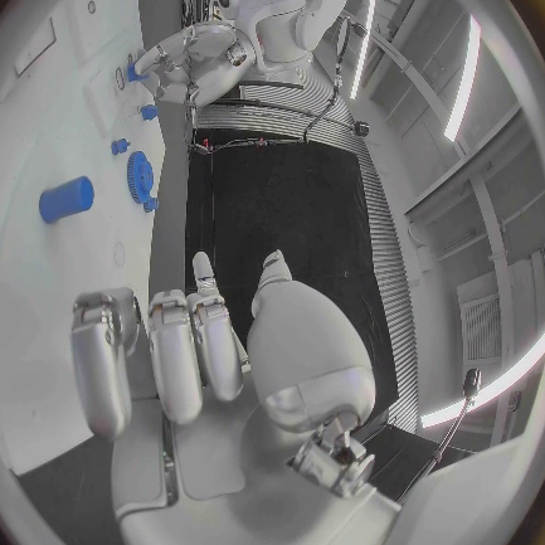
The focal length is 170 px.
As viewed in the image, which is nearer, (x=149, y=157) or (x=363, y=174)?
(x=149, y=157)

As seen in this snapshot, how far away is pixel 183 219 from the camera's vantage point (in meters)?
0.499

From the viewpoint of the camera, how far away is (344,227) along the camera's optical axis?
113.5 cm

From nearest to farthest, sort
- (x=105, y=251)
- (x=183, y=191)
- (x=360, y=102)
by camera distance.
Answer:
(x=105, y=251) < (x=183, y=191) < (x=360, y=102)

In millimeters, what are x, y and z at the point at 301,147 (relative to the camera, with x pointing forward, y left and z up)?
(1068, -214, 698)

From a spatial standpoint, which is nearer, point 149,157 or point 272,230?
point 149,157

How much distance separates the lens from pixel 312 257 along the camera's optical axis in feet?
3.352

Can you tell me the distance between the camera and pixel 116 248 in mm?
140

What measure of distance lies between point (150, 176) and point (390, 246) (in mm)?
1726

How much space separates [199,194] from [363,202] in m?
1.206

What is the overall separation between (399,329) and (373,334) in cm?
38.9

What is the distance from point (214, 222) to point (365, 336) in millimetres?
1143

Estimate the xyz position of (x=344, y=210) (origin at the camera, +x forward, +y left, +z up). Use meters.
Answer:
(1.148, -0.523, 0.354)

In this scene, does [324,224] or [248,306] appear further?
[324,224]

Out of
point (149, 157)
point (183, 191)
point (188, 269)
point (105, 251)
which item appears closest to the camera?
point (105, 251)

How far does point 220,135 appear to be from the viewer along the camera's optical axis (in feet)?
2.824

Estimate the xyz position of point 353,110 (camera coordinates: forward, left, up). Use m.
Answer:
(1.822, -1.160, 1.792)

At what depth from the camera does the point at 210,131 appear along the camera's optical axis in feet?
2.766

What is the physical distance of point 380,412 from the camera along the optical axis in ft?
3.171

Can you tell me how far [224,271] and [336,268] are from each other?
2.311 ft

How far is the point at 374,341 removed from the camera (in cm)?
109.2

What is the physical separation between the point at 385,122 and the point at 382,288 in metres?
2.403

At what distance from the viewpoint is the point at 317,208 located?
3.504ft
